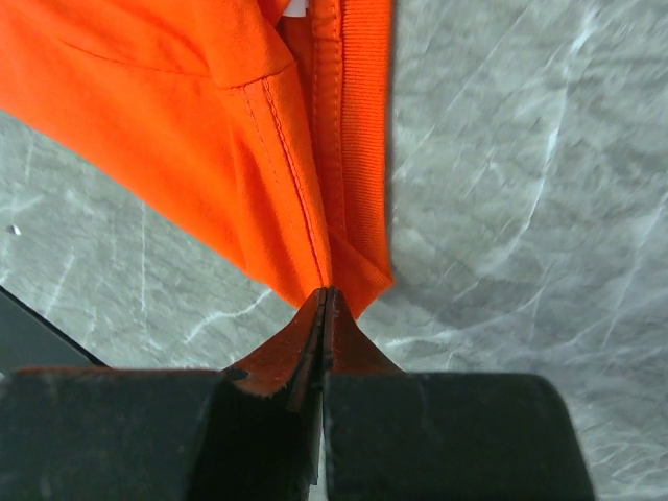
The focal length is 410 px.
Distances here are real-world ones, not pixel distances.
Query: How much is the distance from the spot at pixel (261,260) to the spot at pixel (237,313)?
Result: 5.6cm
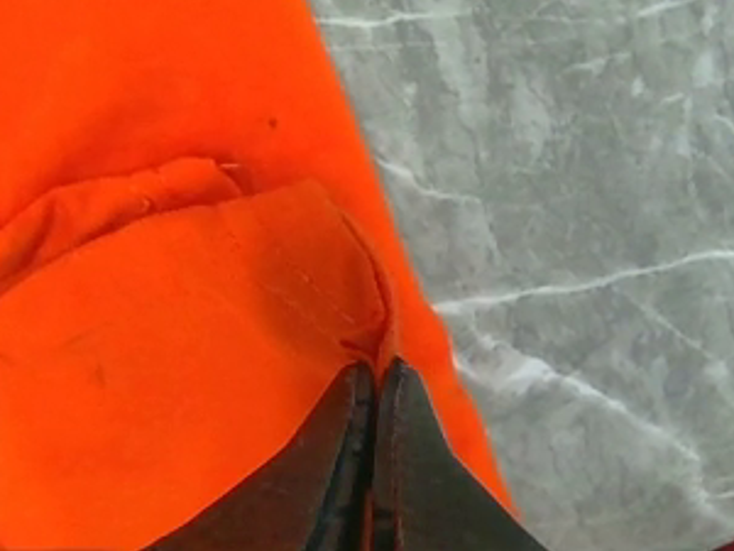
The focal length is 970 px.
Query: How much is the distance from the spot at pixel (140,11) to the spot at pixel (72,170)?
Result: 3.7cm
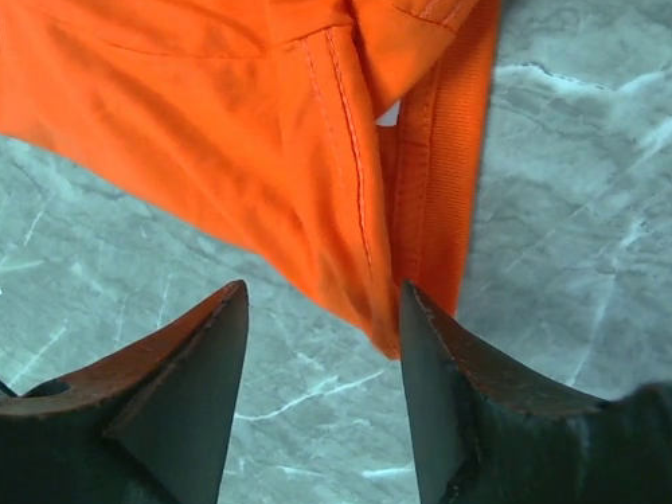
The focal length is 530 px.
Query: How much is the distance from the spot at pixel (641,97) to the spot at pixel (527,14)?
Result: 4.0cm
